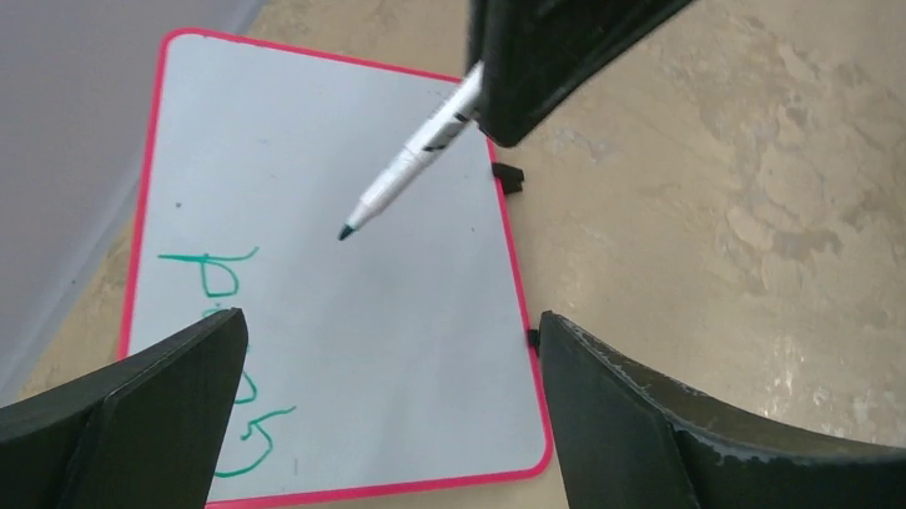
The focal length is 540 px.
Prompt: remaining TCP advance to the whiteboard at (388,406)? Measure in meters.
Response: 0.069

Prompt: What's the approach-axis offset to the marker at (437,134) from the fingertips? Measure in meters.
Response: 0.047

Prompt: Is the whiteboard at (388,406) to the gripper's left or to its right?
Response: left

Prompt: Operator check: the marker at (437,134) left or right of TCP?
Response: right

